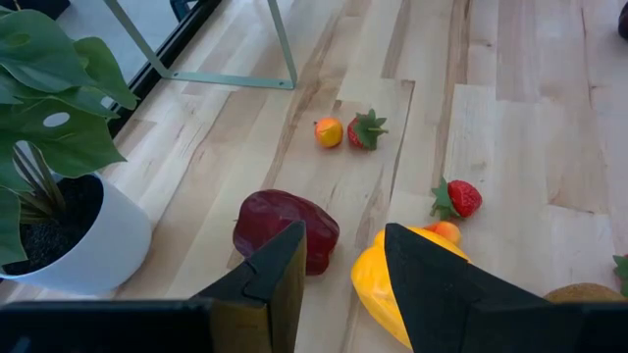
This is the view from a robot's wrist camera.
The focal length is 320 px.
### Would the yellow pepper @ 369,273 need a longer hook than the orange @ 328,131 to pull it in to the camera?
no

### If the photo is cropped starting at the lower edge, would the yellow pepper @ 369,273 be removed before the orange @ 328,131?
yes

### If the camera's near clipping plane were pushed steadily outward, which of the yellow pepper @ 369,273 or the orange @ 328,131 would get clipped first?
the yellow pepper

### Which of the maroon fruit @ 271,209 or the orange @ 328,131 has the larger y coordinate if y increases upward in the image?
the orange

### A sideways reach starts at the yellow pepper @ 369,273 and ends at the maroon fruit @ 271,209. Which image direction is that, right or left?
left

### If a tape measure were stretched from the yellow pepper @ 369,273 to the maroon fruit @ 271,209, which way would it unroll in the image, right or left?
left

